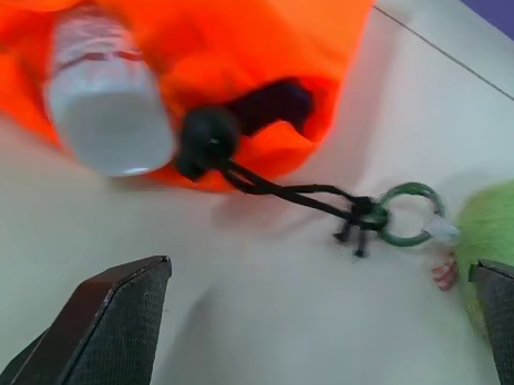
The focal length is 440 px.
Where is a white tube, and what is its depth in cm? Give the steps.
Position in the image: (109, 97)
Edges: (62, 19), (139, 174)
Size in pixels = √((139 − 62)² + (174 − 19)²) = 173 px
Physical size ≈ 4.8 cm
Depth = focal length × physical size ÷ size in pixels = 440 × 4.8 ÷ 173 = 12.2 cm
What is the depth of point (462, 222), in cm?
14.5
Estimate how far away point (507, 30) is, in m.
0.27
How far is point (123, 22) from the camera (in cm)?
12.4
